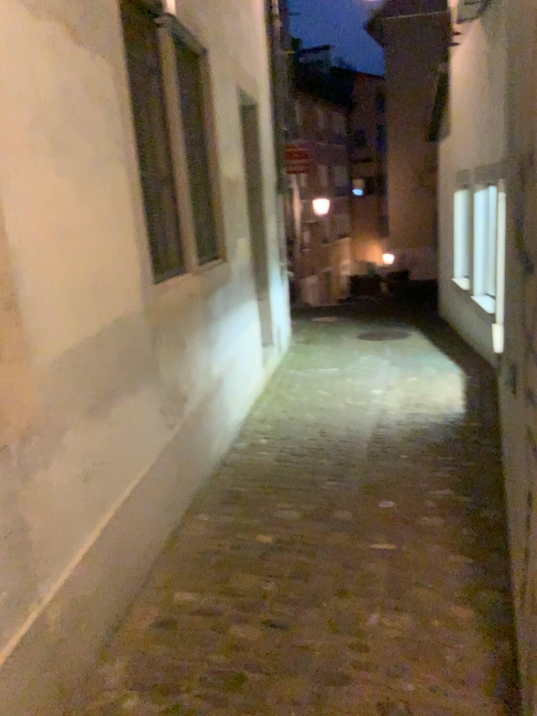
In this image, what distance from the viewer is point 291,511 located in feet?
9.06

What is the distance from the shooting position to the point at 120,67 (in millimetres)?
2420

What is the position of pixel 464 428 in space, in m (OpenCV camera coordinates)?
(1.22, 0.48, 3.71)

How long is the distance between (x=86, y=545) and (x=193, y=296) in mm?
1758

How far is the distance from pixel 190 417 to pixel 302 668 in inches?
61.3

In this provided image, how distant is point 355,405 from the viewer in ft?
14.6

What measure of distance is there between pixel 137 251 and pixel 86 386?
79 cm

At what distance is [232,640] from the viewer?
6.10 feet

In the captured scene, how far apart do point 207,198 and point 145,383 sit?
1881 mm

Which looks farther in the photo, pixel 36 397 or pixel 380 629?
pixel 380 629

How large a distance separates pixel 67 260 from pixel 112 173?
564 mm

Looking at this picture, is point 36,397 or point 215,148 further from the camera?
point 215,148

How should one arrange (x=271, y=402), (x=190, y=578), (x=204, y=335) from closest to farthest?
(x=190, y=578), (x=204, y=335), (x=271, y=402)

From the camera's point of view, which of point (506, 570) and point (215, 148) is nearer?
point (506, 570)

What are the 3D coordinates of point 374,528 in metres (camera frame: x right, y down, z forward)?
(0.46, 0.76, 2.54)

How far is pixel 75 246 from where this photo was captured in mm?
1859

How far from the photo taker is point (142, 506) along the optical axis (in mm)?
2309

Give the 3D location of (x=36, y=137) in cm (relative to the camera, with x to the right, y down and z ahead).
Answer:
(-63, -58, 162)

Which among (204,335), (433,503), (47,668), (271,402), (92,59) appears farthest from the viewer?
(271,402)

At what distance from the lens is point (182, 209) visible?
3225 mm

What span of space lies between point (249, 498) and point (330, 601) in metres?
0.96

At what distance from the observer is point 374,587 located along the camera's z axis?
2.10 m

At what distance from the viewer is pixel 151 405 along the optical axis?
8.25 ft
